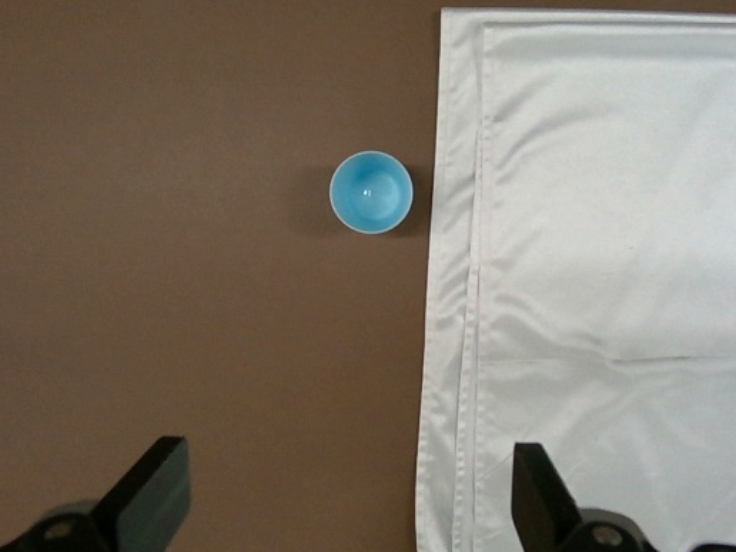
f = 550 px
I'd like the distance from the camera to the blue cup at (371,191). Use centimeters. Leave out the unit.
=> 58.9
Can you estimate how far the spot at pixel (298,538) is from the blue cup at (371,191), in centimeters? Leave out the unit.
=> 40.0
From where this photo was taken, how far away is the spot at pixel (298,538), in centimeters? Leave out the unit.
=> 63.8
